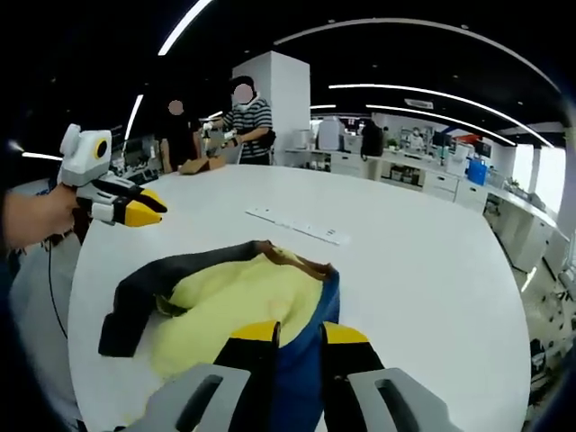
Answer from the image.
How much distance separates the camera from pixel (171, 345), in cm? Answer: 12.0 cm
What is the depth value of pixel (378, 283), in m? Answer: 0.267 m
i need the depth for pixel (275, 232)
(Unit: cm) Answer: 41.6 cm
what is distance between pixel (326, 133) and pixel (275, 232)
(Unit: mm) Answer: 2282 mm
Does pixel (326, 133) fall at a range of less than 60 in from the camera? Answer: no
